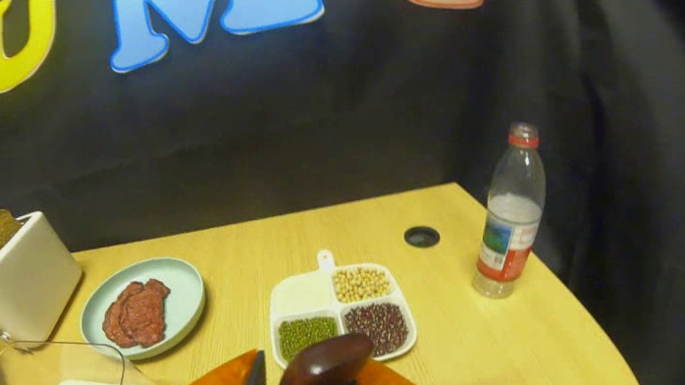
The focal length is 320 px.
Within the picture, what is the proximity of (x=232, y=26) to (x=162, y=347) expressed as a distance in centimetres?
47.7

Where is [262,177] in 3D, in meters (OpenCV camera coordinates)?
(-0.123, -0.028, 0.473)

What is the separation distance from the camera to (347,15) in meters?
0.376

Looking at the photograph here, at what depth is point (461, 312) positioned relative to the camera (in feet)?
1.034

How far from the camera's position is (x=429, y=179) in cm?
53.4

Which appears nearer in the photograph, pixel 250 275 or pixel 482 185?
pixel 250 275

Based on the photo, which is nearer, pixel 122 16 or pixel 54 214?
pixel 122 16

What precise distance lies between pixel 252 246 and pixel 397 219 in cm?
22.9

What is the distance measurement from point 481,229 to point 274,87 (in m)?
0.379

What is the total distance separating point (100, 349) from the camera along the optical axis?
186 mm

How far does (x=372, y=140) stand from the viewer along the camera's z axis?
0.476 m

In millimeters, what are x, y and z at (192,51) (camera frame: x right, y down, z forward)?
(-199, -232, 365)

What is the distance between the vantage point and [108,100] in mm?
367

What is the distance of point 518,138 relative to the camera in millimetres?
252

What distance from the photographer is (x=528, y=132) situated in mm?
249

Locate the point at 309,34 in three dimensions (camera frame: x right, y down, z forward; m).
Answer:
(-0.037, -0.248, 0.383)

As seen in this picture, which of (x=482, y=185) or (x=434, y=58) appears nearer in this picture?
(x=434, y=58)

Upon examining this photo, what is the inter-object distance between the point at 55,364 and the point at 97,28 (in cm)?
54.2

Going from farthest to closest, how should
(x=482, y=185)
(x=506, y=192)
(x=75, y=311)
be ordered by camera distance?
1. (x=482, y=185)
2. (x=75, y=311)
3. (x=506, y=192)

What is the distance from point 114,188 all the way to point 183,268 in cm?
21.4

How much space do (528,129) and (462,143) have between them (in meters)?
0.259

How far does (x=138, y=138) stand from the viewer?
0.405 meters

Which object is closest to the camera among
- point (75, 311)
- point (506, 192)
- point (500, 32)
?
point (506, 192)
